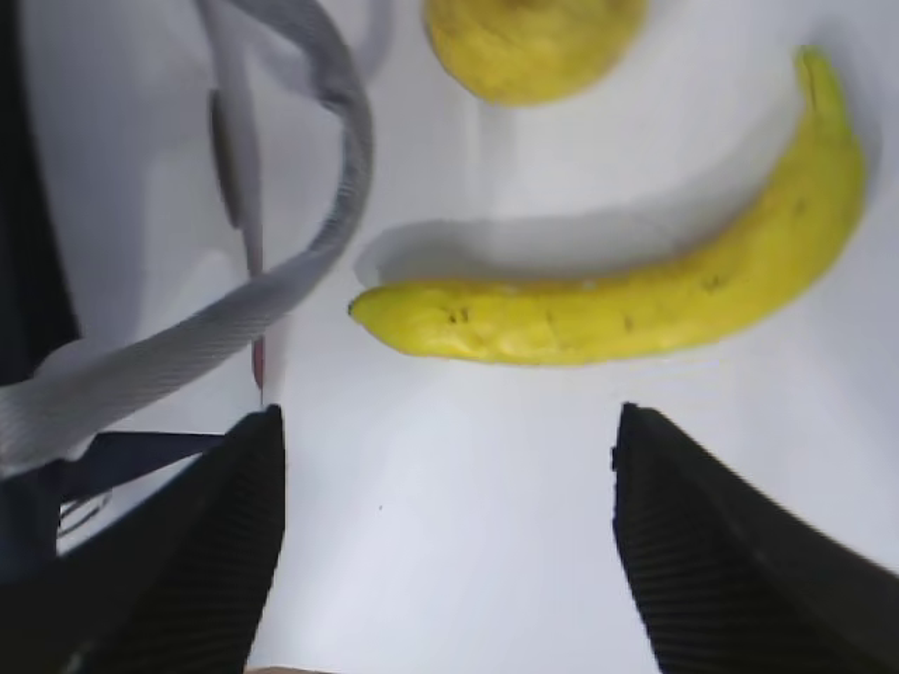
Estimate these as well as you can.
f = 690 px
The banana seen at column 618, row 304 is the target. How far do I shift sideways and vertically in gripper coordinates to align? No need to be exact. right 7 cm and down 4 cm
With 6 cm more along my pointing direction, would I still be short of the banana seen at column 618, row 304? yes
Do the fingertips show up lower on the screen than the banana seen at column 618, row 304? yes
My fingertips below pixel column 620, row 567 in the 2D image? no
